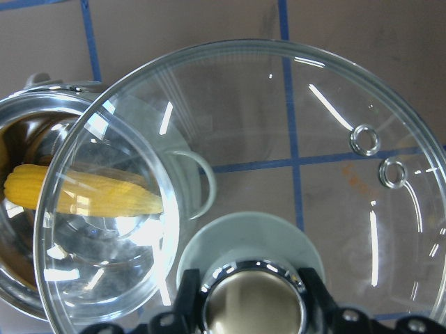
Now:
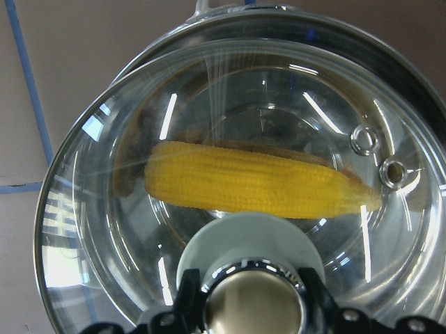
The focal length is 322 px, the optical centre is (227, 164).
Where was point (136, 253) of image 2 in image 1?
out of view
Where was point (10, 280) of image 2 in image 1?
out of view
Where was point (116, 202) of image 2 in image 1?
out of view
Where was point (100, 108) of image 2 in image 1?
out of view
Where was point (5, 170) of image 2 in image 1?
out of view
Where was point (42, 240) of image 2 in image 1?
out of view
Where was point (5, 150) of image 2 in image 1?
out of view
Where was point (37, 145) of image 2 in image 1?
out of view
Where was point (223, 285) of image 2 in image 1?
moved
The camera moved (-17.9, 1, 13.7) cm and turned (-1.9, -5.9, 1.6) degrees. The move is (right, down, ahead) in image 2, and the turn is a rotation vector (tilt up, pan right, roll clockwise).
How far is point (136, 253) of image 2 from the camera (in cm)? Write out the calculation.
Match in image 1: out of view, so can't triangulate
Estimated depth ≈ 23.7 cm
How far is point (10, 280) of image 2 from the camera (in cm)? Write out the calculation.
Match in image 1: out of view, so can't triangulate
Estimated depth ≈ 41.4 cm
